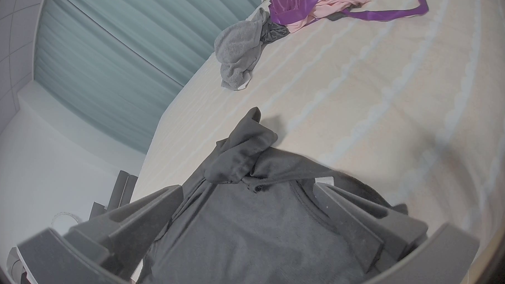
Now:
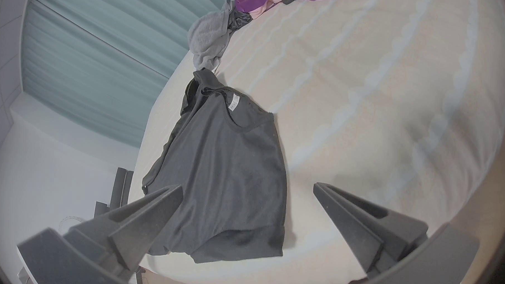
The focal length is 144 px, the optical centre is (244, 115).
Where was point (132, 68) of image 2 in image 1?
[146, 73]
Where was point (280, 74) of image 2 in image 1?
[347, 102]
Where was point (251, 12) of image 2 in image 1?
[288, 25]
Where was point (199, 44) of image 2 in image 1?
[229, 54]
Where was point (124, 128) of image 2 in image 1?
[130, 132]
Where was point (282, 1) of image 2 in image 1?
[327, 16]
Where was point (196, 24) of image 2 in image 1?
[225, 32]
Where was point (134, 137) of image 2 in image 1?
[140, 142]
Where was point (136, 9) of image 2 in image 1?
[156, 12]
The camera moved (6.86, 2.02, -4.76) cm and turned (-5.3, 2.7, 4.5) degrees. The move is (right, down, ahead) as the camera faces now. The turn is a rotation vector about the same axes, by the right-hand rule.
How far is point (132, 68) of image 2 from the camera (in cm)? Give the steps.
In image 1: (146, 73)
Lens distortion: too large to triangulate
Depth ≈ 138.7 cm
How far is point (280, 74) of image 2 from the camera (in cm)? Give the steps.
In image 1: (347, 102)
Lens distortion: too large to triangulate
Depth ≈ 21.4 cm
